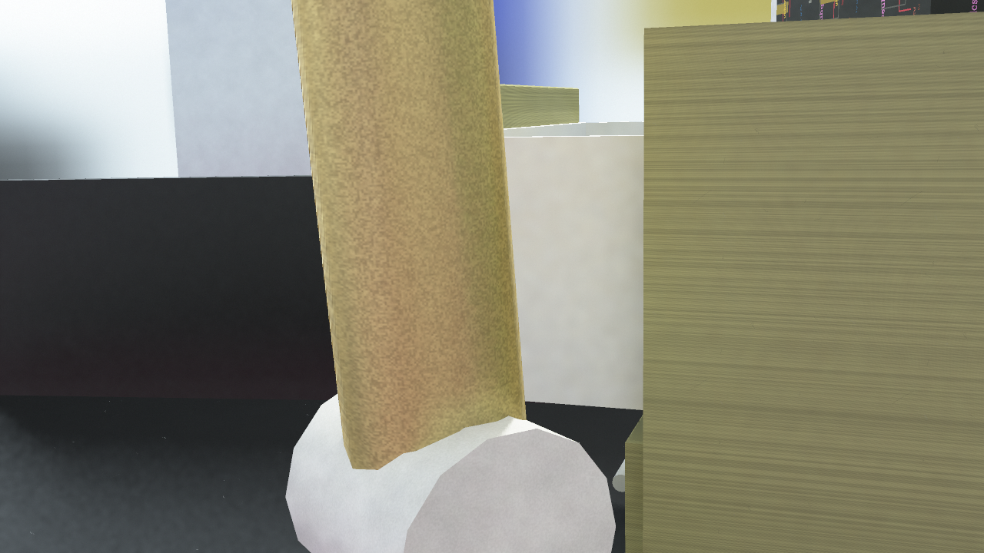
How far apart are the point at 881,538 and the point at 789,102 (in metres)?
0.178

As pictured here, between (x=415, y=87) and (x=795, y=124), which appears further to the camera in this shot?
(x=795, y=124)

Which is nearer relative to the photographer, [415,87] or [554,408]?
[415,87]

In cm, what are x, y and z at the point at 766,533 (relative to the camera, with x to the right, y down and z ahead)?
(11.4, 10.7, 41.6)

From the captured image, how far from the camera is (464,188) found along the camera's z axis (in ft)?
1.017

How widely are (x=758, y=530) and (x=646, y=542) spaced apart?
0.159 ft

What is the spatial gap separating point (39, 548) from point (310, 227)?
0.561 metres

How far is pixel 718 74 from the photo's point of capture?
392 mm

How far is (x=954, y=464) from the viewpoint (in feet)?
1.271

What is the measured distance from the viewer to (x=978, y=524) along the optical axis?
0.388 metres

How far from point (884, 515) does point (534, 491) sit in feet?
0.539

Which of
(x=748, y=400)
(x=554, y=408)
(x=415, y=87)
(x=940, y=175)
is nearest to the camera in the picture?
(x=415, y=87)

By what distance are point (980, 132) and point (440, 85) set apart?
0.672 ft

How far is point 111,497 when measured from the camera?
82.9 centimetres

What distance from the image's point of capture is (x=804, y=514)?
410 millimetres

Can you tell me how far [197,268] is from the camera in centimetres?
124.7

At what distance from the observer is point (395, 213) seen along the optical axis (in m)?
0.305

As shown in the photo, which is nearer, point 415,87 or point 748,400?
point 415,87

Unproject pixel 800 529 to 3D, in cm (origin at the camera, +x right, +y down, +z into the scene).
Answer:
(12.7, 10.4, 41.1)

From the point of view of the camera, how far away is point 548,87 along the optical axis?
2.431ft

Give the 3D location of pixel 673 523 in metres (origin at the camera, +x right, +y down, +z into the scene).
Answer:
(0.078, 0.106, 0.429)

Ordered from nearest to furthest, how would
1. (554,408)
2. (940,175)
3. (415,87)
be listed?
1. (415,87)
2. (940,175)
3. (554,408)

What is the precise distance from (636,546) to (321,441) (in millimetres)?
170
